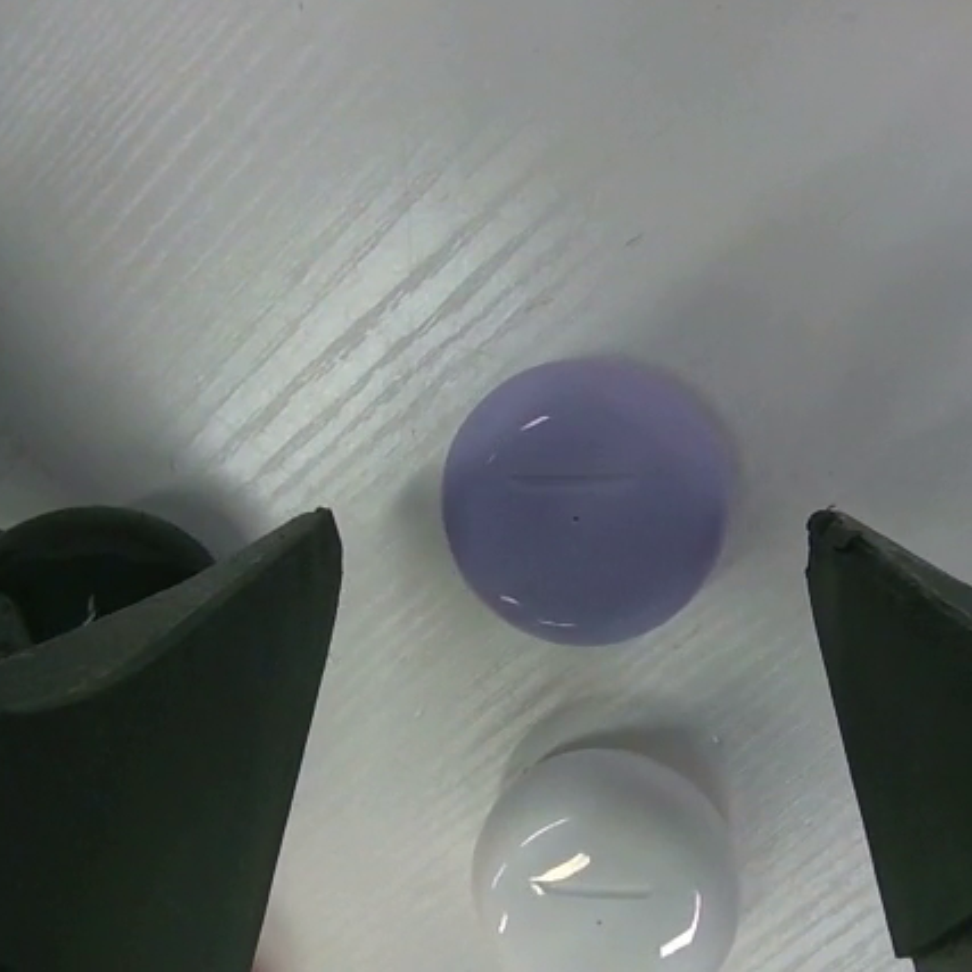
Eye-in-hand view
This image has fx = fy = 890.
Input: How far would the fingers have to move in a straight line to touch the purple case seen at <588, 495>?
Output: 0.9 centimetres
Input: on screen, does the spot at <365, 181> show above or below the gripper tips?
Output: above
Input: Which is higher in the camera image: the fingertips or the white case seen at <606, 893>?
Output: the fingertips
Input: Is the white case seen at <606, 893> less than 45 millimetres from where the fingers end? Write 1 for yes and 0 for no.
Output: 0
